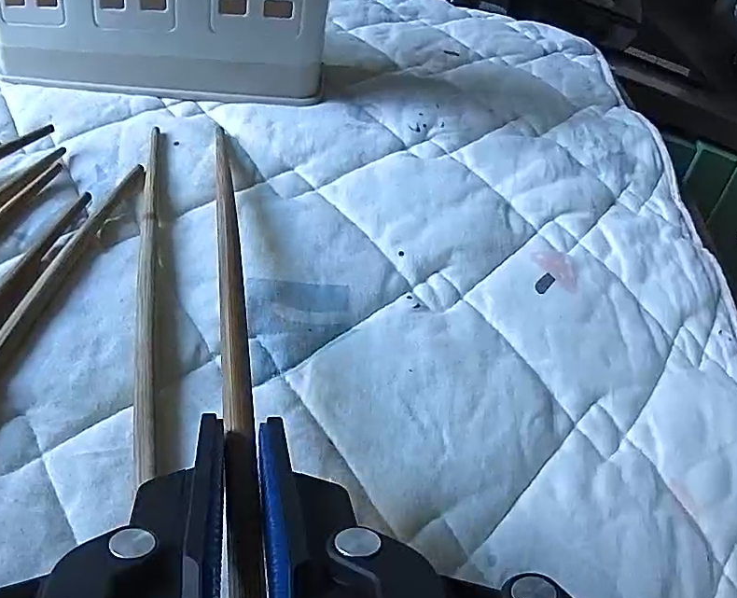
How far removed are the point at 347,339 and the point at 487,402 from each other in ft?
0.167

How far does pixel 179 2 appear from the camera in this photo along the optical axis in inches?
9.49

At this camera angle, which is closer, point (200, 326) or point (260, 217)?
point (200, 326)

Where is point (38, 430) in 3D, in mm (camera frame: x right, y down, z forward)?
(-92, 39, 142)

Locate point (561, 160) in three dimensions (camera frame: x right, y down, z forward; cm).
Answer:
(10.9, -7.4, 30.0)

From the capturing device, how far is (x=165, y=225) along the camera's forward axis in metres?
0.208

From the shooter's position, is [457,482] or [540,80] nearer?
[457,482]

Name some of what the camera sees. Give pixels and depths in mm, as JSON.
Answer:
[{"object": "paler chopstick", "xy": [146, 308], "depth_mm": 177}]

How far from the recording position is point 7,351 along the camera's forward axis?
0.153 metres

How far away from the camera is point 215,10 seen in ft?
0.810

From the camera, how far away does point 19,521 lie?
122mm

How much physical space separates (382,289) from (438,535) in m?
0.091

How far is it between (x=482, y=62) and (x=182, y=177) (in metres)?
0.245

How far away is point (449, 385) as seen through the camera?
0.184m

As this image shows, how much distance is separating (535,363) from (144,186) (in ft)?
0.544

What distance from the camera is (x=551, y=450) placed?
0.576ft

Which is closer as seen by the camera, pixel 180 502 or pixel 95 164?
pixel 180 502

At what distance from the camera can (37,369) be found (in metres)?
0.154
